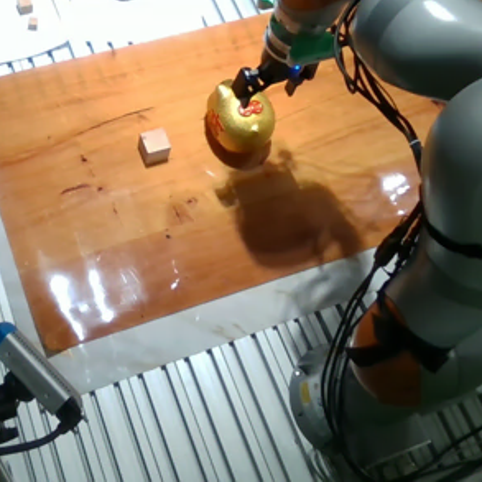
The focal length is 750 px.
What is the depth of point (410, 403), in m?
0.963
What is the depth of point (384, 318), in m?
0.945
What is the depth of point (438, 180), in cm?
75.0
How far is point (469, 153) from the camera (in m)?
0.710
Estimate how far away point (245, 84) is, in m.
1.246
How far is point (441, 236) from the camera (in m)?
0.821
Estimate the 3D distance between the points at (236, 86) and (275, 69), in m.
0.089
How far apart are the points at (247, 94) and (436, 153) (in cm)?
56.8
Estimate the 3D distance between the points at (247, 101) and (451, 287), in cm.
54.8
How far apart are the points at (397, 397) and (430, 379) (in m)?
0.051
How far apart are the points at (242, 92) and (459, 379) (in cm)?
56.4
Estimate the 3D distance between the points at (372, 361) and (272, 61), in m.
0.500
